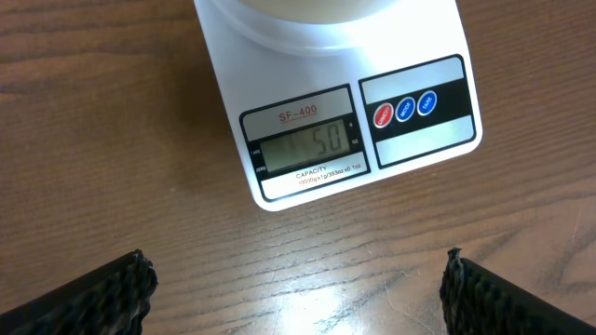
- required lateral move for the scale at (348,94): Right.
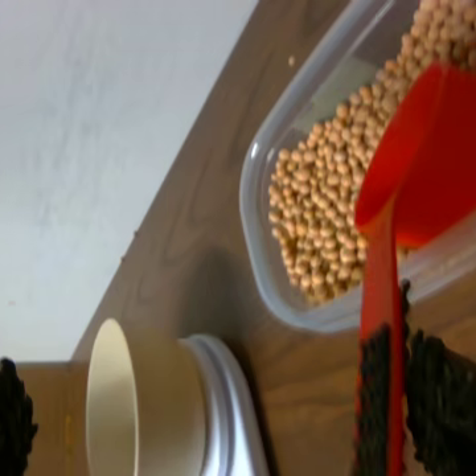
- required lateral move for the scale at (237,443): Right.
